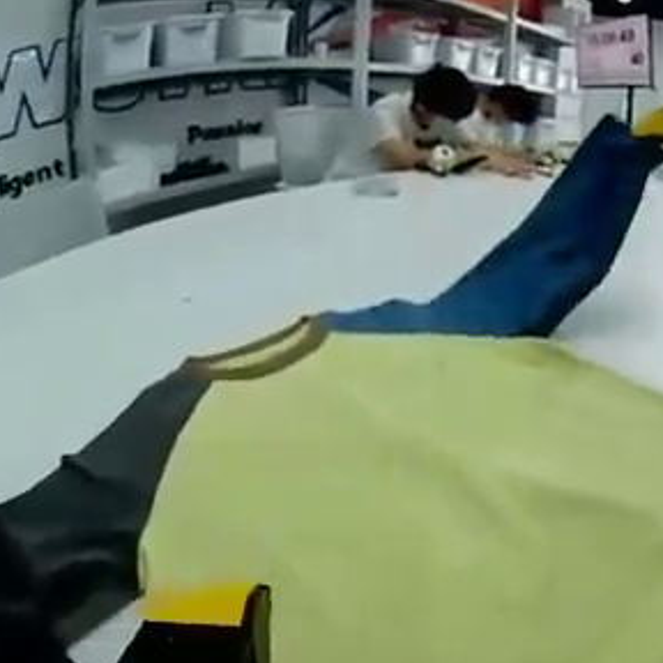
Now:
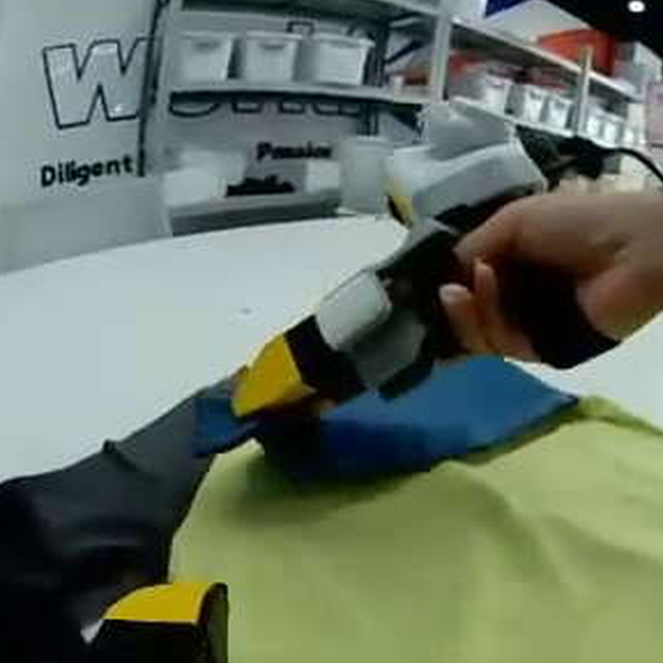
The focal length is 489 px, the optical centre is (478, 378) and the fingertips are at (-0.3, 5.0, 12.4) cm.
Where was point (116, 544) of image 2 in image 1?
[85, 560]
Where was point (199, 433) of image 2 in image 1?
[153, 432]
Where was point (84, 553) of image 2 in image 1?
[56, 575]
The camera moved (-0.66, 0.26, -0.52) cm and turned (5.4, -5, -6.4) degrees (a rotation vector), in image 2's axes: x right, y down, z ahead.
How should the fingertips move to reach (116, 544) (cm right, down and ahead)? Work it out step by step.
Match in image 1: (85, 560)
Lens distortion: too large to triangulate
Estimated depth ≈ 17.5 cm
Right of the camera ≈ -17.2 cm
Down from the camera ≈ 7.9 cm
From the fingertips = (right, down, depth) - fingertips = (-17.2, 7.9, 17.5) - (-0.3, 5.0, 12.4) = (-16.9, 2.9, 5.1) cm
Would the fingertips close on that exact spot? no
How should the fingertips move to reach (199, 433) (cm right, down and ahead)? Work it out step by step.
Match in image 1: (153, 432)
Lens distortion: too large to triangulate
Estimated depth ≈ 22.3 cm
Right of the camera ≈ -14.5 cm
Down from the camera ≈ 2.9 cm
From the fingertips = (right, down, depth) - fingertips = (-14.5, 2.9, 22.3) - (-0.3, 5.0, 12.4) = (-14.2, -2.1, 9.9) cm
Would the fingertips close on that exact spot? no
